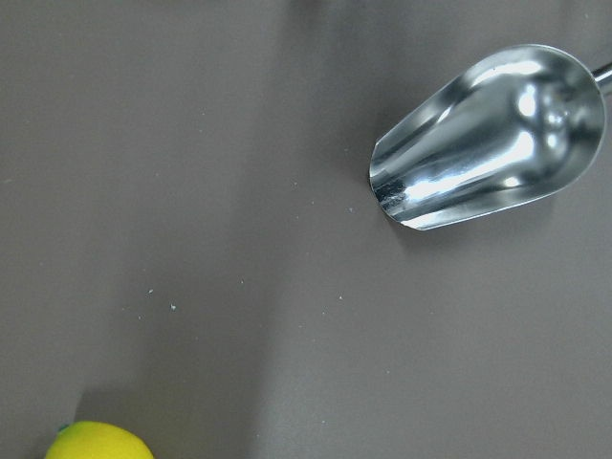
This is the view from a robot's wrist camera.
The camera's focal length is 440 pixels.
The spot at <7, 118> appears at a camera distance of 318 mm.
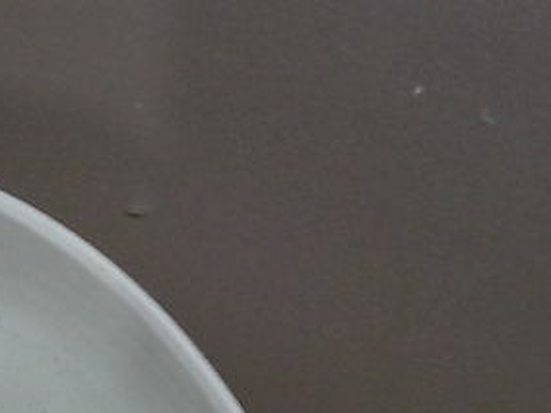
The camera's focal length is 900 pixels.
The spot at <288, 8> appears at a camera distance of 177 mm.
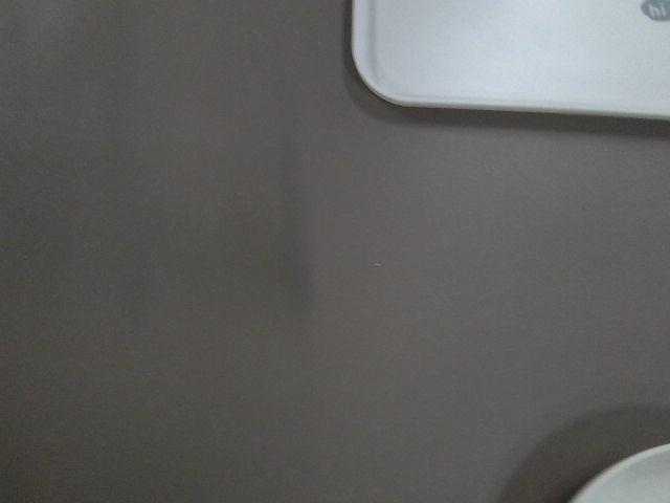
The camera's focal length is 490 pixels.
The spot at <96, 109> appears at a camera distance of 302 mm.
